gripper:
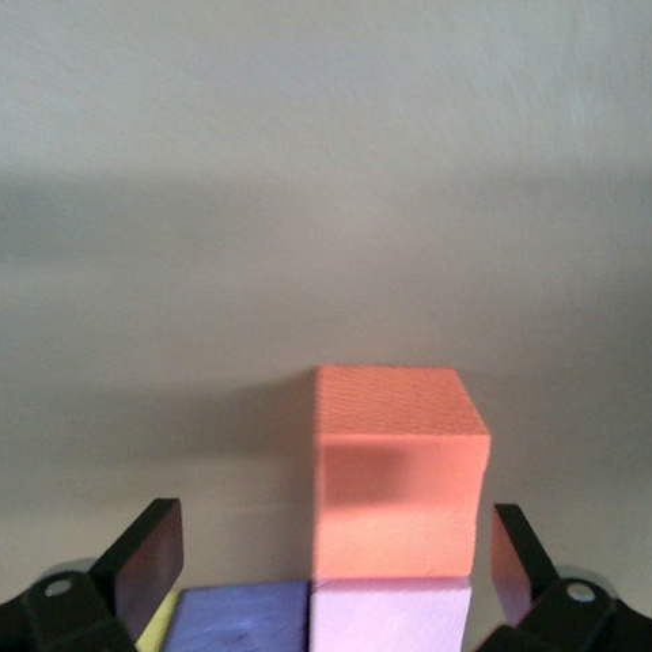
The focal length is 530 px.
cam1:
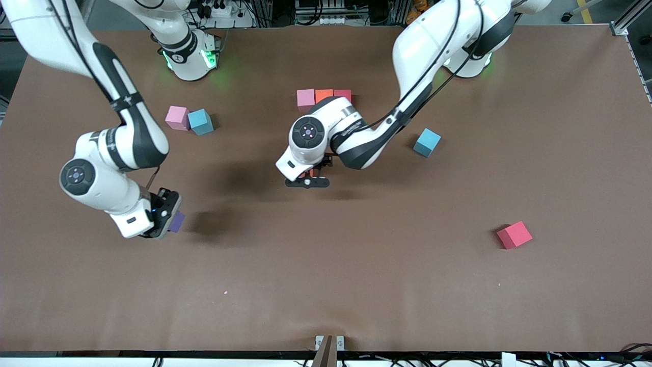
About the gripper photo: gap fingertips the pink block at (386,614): 6 cm
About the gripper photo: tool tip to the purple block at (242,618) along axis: 8 cm
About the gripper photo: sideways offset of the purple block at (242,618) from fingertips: Left: 5 cm
